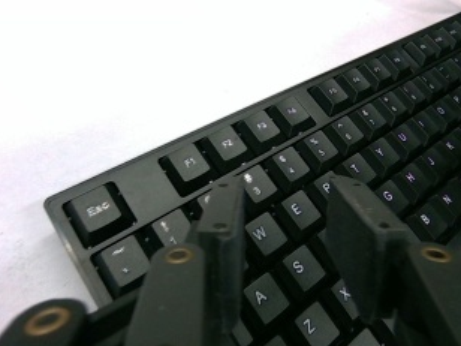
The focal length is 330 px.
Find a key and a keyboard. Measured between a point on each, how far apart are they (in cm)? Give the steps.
Key: pixel (98, 213), depth ~ 11.4 cm
Keyboard: pixel (391, 123), depth ~ 17.1 cm
Gap in the image plane ~ 13.3 cm
Depth gap = 17.1 - 11.4 = 5.7 cm
Distance = sqrt(gap in the image plane**2 + depth gap**2) = sqrt(13.3**2 + 5.7**2) = 14.5 cm
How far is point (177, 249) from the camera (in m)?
0.07
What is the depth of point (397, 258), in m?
0.07
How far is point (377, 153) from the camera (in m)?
0.16
